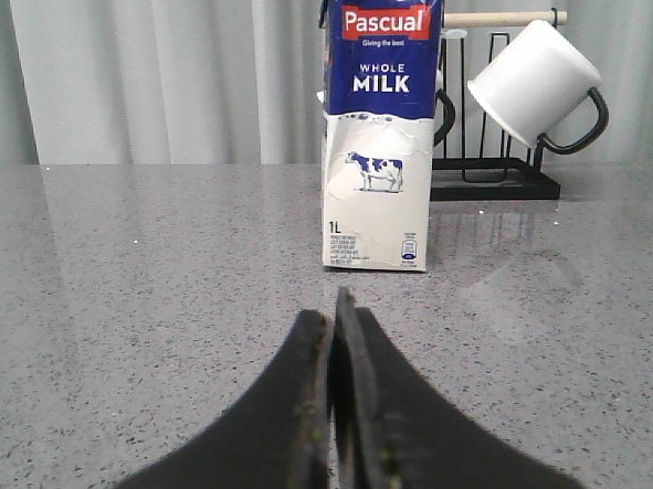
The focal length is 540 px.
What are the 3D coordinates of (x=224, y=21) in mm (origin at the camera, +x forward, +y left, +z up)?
(666, 125, 275)

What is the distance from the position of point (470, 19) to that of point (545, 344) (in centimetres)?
36.3

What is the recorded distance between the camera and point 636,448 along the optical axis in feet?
0.763

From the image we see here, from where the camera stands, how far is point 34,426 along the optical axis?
0.826 feet

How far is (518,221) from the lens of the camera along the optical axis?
49.7 centimetres

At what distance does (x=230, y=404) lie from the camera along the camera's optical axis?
0.863ft

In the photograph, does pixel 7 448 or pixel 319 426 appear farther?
pixel 7 448

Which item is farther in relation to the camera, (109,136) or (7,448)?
(109,136)

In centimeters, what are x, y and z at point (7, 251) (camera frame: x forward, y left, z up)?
(44.6, 25.7, -0.5)

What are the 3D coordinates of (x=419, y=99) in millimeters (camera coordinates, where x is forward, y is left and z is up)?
(342, -59, 92)

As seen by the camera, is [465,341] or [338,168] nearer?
[465,341]

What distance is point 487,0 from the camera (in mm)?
634

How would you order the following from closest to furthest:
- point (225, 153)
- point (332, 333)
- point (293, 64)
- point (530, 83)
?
point (332, 333) < point (530, 83) < point (293, 64) < point (225, 153)

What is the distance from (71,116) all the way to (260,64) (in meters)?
0.252

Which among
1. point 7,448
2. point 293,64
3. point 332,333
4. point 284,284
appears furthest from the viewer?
point 293,64

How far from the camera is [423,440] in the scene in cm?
6.5

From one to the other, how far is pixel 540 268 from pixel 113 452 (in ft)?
0.999

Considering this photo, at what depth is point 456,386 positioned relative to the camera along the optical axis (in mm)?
273

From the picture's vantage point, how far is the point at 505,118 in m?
0.502

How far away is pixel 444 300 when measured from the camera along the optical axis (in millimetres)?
356

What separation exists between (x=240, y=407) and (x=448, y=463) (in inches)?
1.17

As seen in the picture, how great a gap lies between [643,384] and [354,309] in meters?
0.225

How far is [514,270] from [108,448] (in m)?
0.287
